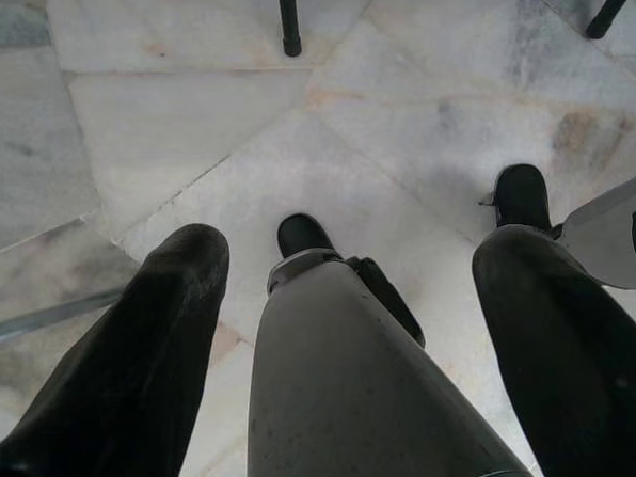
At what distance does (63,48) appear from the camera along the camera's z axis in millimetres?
559

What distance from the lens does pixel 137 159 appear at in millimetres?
580

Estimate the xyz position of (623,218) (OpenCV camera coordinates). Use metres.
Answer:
(0.240, -0.016, 0.334)

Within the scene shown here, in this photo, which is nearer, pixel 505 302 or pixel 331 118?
pixel 505 302

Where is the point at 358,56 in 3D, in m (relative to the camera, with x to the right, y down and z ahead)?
(0.054, -0.241, 0.567)

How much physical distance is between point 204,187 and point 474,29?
0.42 meters

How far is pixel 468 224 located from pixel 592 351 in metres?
0.56

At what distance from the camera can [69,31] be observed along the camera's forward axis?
0.56 meters

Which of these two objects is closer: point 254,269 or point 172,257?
point 172,257

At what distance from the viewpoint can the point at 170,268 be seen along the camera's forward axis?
7.6 centimetres

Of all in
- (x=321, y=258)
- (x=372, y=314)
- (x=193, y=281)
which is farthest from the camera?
(x=321, y=258)

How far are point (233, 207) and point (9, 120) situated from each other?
12.50 inches

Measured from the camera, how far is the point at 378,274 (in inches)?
12.48

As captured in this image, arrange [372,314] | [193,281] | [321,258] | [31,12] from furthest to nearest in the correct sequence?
1. [31,12]
2. [321,258]
3. [372,314]
4. [193,281]

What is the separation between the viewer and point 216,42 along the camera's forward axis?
561 millimetres

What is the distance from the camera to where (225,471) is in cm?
63.9

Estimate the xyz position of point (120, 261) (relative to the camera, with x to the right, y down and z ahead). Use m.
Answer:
(-0.273, 0.033, 0.599)

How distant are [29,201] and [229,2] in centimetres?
37.9

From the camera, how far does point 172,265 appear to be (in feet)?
0.26

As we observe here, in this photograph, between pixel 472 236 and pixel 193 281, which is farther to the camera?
pixel 472 236

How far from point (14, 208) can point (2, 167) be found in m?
0.06

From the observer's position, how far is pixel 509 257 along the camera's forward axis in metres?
0.09

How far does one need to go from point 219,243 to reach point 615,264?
364 millimetres
